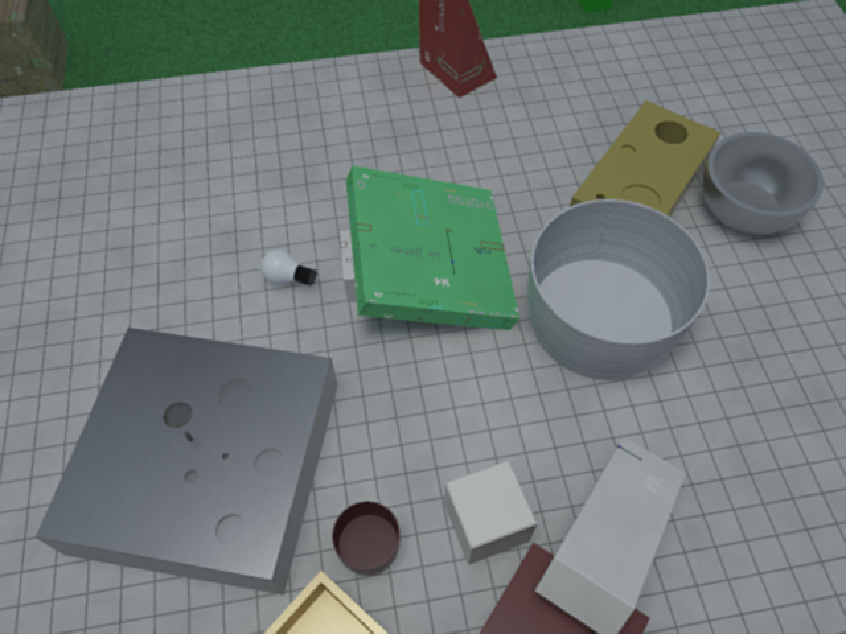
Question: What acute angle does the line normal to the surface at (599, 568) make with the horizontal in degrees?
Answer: 58

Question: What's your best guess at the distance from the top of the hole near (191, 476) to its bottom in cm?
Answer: 0.5

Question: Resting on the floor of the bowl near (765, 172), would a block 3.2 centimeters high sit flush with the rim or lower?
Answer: Yes

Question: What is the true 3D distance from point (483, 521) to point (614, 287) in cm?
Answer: 28.2

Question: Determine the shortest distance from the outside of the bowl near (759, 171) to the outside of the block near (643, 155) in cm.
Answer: 0.6

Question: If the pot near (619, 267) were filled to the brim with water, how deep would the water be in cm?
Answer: 7.9

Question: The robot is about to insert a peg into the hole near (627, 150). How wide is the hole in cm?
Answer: 1.6

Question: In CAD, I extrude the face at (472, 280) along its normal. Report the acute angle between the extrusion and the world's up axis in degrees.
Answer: 21

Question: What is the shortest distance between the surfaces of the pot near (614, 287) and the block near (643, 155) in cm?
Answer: 1.4

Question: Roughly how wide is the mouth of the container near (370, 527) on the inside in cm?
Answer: 5.0

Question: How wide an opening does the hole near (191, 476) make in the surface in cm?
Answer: 1.1

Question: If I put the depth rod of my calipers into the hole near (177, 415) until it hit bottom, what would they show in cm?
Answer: 3.1

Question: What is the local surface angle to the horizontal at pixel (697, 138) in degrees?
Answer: 0

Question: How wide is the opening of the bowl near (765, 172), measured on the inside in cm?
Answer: 9.9

